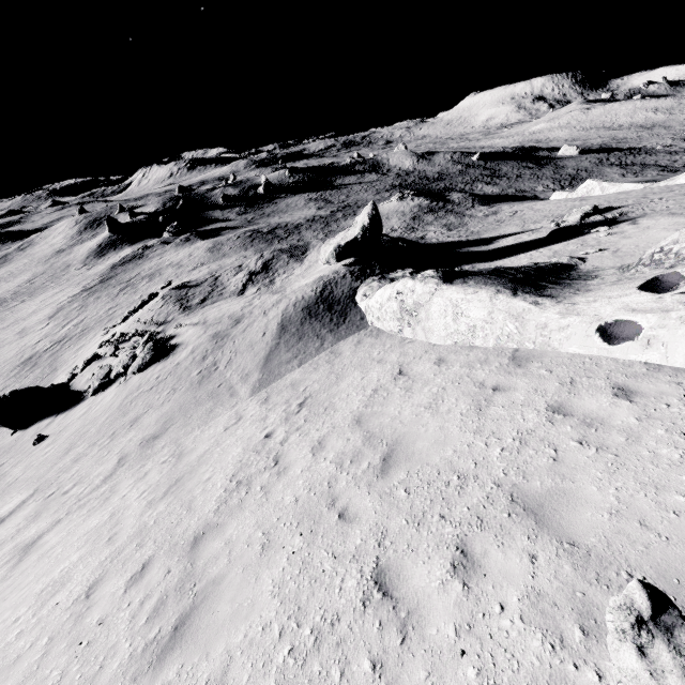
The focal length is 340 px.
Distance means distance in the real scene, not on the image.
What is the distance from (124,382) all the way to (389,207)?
4661 centimetres

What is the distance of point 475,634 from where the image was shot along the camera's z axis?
3.54m

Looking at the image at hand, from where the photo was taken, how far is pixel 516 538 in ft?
14.0

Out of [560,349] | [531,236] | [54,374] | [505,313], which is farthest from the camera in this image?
[54,374]

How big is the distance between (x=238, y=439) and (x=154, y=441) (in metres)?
4.04

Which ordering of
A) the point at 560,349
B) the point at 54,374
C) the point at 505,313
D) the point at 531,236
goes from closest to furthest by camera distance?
the point at 560,349
the point at 505,313
the point at 531,236
the point at 54,374

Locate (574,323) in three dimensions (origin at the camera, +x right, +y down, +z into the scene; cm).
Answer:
(526, -42, 777)

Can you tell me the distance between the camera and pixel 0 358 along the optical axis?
116 feet

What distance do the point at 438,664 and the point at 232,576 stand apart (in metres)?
3.50

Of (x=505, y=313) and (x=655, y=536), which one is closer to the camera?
(x=655, y=536)

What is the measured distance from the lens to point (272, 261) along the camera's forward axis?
2942cm

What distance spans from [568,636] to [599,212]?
90.2ft

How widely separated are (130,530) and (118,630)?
282 centimetres

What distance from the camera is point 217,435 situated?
10789mm

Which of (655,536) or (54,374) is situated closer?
(655,536)

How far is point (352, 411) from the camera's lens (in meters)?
8.91

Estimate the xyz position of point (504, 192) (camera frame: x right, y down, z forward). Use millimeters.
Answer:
(32312, -29966, 68250)

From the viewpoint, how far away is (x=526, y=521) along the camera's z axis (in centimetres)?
443

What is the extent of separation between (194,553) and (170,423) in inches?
282

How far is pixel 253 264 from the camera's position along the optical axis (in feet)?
97.4

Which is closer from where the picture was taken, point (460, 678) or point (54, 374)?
point (460, 678)

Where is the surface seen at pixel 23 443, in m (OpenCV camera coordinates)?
(-16.24, 5.14, 17.41)

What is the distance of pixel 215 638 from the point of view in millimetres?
4684
